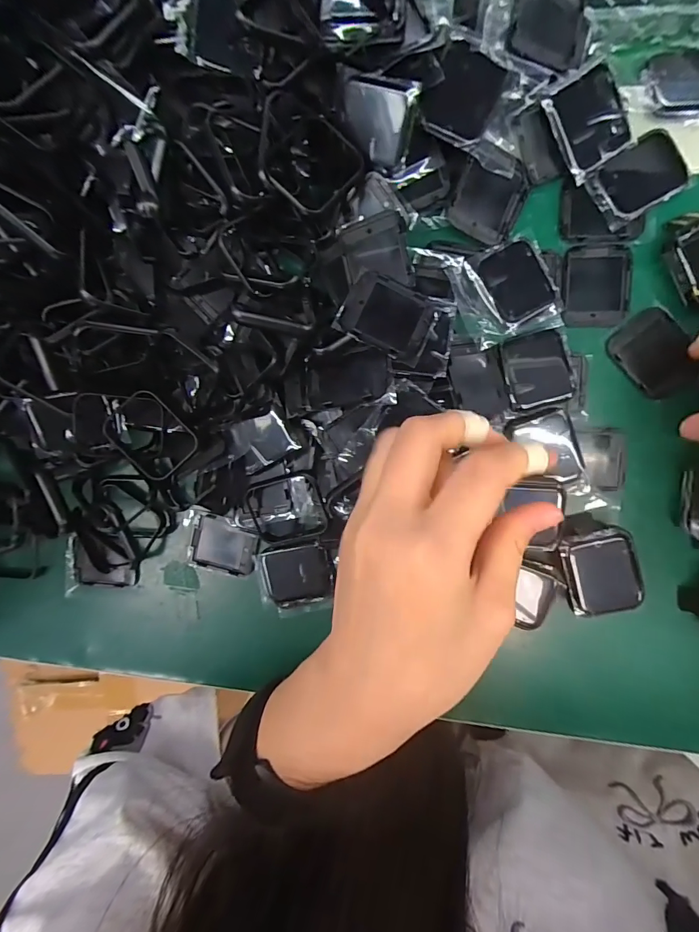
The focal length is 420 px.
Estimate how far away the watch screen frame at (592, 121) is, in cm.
19.6
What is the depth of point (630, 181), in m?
0.201
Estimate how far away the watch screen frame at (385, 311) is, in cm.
20.4
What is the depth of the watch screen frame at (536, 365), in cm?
21.6
